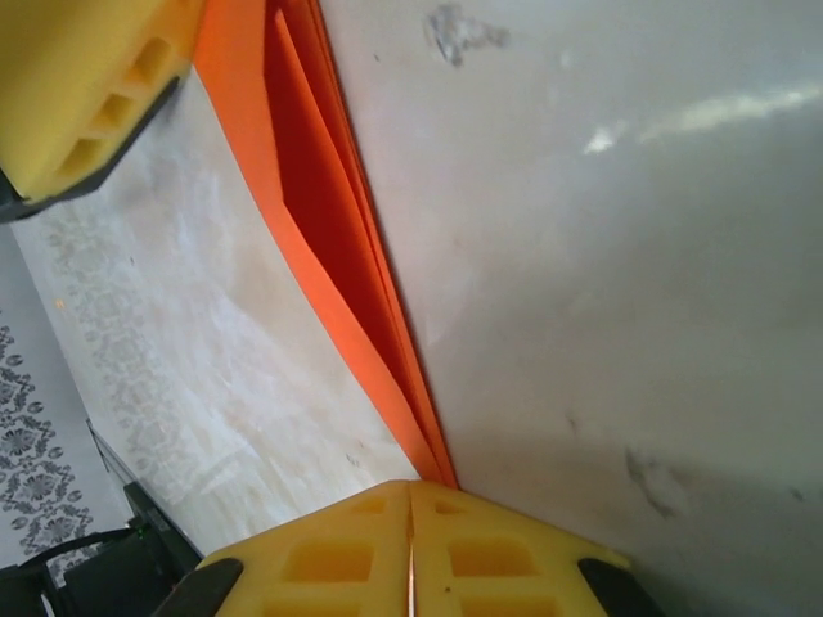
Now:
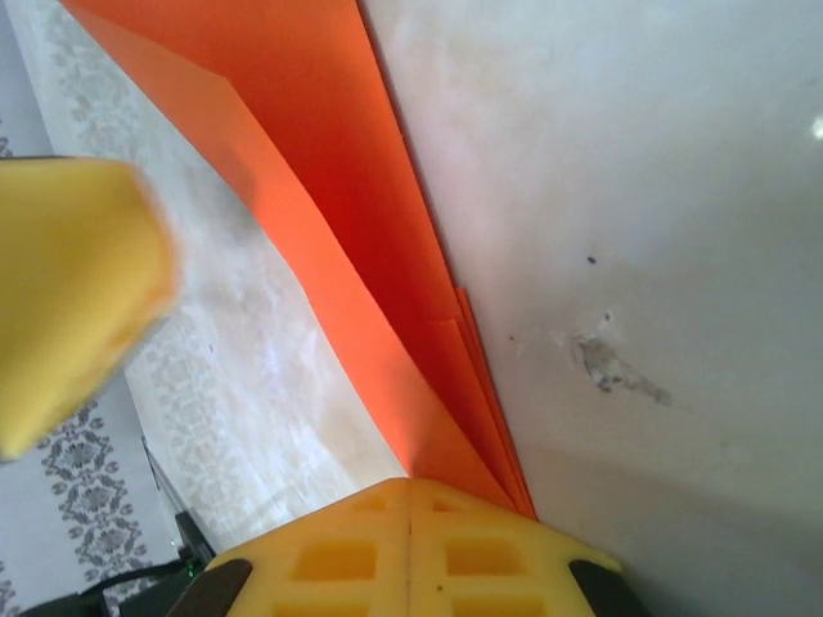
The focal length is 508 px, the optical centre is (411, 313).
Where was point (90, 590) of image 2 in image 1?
[30, 561]
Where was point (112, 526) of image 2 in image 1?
[60, 514]
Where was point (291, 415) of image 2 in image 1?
[208, 293]
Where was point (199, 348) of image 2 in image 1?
[124, 272]
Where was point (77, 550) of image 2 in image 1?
[23, 542]
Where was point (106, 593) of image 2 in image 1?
[48, 563]
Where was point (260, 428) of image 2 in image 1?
[184, 329]
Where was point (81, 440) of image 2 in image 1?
[19, 426]
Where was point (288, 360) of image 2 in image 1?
[199, 226]
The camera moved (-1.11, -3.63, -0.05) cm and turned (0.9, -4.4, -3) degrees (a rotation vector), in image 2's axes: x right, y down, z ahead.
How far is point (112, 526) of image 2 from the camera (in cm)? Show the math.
Match in image 1: (60, 514)
Lens distortion: small
Without the rotation = (60, 514) rotated by (-0.9, 4.4, 3) degrees = (103, 496)
Shift in y = 496 − 526 = -30 px
Pixels from centre = 496 − 313 = 183 px
Depth = (focal length × move down − pixels from centre × move ahead) / shift = (508 × (-3.63) − 183 × (-0.05)) / (-30) = (-1844.04 − (-9.15)) / (-30) = -1834.89 / (-30) = 61.2 cm
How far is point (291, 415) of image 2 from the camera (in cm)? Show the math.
Match in image 1: (208, 293)
Lens distortion: small
Without the rotation = (208, 293) rotated by (-0.9, 4.4, 3) degrees = (253, 292)
Shift in y = 292 − 415 = -123 px
Pixels from centre = 292 − 313 = -21 px
Depth = (focal length × move down − pixels from centre × move ahead) / shift = (508 × (-3.63) − (-21) × (-0.05)) / (-123) = (-1844.04 − 1.05) / (-123) = -1845.09 / (-123) = 15.0 cm
